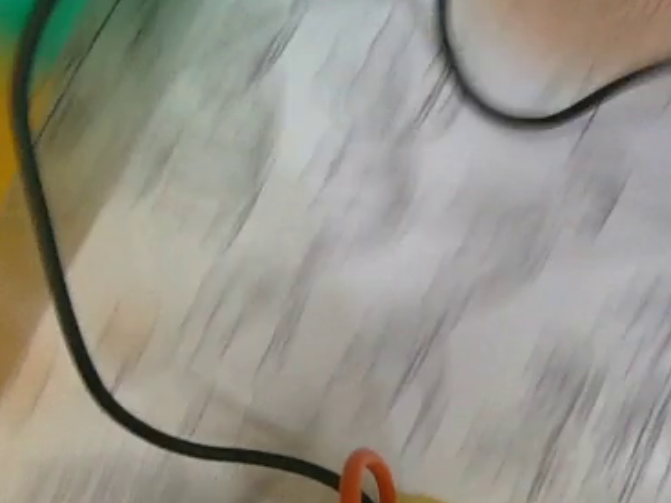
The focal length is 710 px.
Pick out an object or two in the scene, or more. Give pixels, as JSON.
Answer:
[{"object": "dark cable", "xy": [59, 294]}]

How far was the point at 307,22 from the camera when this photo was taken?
0.107 m

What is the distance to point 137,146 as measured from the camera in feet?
0.357

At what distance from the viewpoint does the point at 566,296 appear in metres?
0.096

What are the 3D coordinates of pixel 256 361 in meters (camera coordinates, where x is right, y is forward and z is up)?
(-0.011, 0.101, -0.016)

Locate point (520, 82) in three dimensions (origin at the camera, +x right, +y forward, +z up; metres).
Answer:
(0.027, 0.101, 0.024)

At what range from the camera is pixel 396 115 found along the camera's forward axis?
103 millimetres

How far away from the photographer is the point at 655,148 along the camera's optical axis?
9.7 cm

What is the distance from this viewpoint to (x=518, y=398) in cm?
9.5

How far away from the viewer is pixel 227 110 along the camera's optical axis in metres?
0.107

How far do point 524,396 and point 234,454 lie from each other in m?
0.041

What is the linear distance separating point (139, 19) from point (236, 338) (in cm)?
5.2

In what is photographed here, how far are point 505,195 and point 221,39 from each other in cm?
4.9

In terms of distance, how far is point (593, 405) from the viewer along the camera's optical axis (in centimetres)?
9.3

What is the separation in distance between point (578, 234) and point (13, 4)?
0.074 meters
